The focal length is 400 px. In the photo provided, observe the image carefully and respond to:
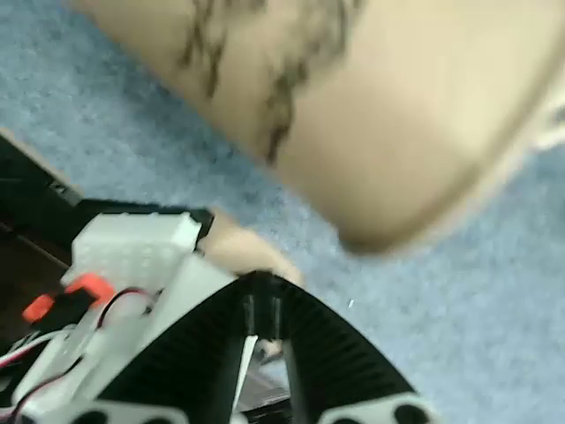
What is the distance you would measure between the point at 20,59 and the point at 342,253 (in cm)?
15.4

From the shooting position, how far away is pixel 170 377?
8.5 cm

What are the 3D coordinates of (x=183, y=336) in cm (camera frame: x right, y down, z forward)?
(-2.7, 3.0, 9.7)

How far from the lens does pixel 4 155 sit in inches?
7.23

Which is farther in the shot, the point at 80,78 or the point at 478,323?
the point at 478,323

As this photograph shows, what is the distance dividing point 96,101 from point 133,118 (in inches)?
0.61

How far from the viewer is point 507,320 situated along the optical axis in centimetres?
19.1

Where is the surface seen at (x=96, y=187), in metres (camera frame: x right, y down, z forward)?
(-0.092, -0.012, 0.188)

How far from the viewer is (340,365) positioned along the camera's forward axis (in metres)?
0.090

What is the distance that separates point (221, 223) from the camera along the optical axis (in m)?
0.187

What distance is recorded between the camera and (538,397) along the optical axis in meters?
0.226

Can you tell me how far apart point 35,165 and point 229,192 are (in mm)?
93

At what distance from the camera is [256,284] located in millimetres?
120

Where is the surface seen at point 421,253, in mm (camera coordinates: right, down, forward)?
(57, 18, 175)

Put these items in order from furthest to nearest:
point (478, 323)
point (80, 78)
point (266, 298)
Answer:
point (478, 323) → point (80, 78) → point (266, 298)

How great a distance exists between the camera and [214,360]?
0.091 metres

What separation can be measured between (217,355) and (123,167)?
0.115 meters

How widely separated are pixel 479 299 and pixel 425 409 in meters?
0.125

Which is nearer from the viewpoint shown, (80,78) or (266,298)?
(266,298)

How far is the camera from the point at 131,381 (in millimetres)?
83

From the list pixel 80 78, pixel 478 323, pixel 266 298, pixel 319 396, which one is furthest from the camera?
pixel 478 323

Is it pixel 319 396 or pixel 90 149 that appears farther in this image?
pixel 90 149
